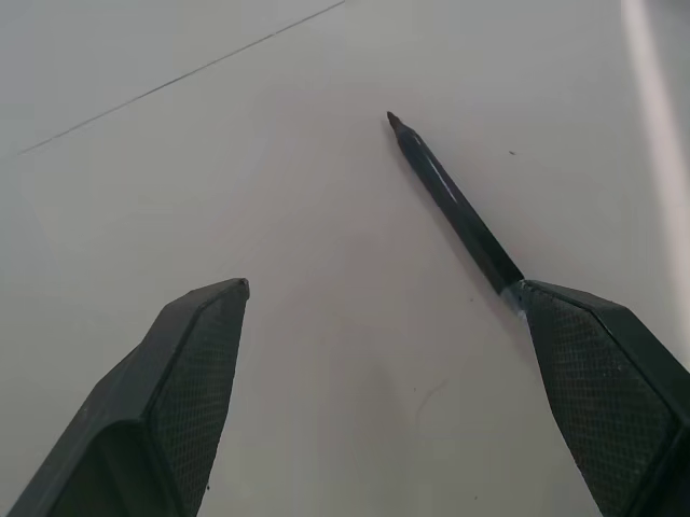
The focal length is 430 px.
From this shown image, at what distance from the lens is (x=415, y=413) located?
0.408 feet

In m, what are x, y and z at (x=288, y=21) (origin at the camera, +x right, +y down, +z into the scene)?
(-0.035, -0.148, 0.261)

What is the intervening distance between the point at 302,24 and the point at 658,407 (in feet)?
0.880

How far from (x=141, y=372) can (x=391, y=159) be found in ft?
0.514

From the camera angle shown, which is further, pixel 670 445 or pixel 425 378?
pixel 425 378

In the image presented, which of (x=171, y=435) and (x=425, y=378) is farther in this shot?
(x=425, y=378)

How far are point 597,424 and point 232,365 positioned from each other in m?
0.069

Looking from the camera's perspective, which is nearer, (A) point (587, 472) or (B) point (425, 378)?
(A) point (587, 472)

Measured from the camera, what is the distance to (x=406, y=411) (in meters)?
0.124

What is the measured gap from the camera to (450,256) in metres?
0.168

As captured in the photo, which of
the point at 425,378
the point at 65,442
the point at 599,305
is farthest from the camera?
the point at 425,378

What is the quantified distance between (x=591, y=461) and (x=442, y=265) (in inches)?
3.87

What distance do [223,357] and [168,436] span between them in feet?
0.080

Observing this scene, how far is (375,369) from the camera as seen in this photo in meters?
0.135

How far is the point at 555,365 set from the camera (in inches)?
3.35

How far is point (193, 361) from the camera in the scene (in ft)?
0.226

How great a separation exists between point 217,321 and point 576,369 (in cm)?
6.7

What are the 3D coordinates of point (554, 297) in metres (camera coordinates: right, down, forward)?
(0.042, 0.008, 0.085)

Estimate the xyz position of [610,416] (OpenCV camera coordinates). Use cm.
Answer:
(4.3, 2.5, 6.7)

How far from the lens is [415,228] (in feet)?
0.577

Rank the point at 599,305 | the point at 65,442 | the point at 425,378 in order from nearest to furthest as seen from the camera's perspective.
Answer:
the point at 65,442 < the point at 599,305 < the point at 425,378

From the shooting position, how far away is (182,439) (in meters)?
0.064

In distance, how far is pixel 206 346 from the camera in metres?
0.074
